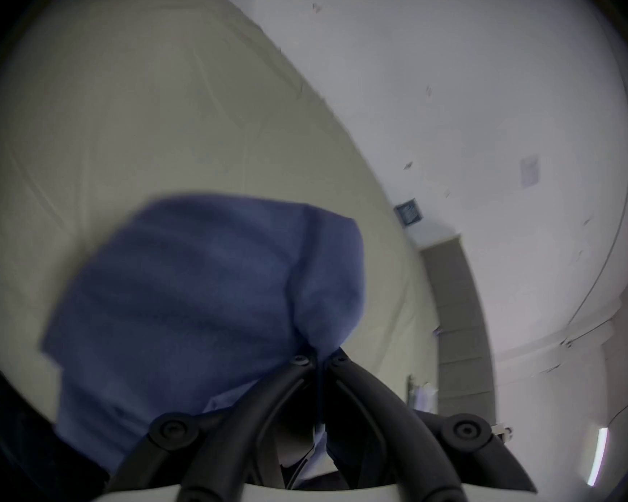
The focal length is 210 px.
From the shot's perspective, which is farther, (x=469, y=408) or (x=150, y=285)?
(x=469, y=408)

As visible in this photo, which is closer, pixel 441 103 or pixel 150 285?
pixel 150 285

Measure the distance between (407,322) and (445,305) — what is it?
50.8 cm

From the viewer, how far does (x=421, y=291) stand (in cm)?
89.8

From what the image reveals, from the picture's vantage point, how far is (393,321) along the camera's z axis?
0.535 metres

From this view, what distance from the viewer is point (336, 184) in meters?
0.530

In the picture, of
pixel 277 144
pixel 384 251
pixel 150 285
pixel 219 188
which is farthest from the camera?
pixel 384 251

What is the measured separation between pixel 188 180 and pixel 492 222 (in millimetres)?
1684

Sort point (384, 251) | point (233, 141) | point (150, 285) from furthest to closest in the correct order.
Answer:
point (384, 251) → point (233, 141) → point (150, 285)

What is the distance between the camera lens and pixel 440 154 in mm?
914

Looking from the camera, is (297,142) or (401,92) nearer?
(297,142)

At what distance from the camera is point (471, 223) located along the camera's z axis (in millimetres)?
1164

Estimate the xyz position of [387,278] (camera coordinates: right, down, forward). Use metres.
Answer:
(0.224, 0.084, 0.595)

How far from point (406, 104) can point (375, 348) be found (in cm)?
105.6

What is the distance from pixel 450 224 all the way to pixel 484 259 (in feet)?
1.747

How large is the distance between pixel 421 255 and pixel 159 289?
1392mm

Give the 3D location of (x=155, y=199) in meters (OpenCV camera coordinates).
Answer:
(-0.153, -0.051, 0.157)

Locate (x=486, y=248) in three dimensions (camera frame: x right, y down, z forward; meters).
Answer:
(1.364, -0.032, 1.252)

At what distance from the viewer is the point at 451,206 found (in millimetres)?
1121

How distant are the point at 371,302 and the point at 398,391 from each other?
274 mm

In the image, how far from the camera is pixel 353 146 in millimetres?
908

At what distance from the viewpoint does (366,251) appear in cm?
53.3

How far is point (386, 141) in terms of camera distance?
0.943 m
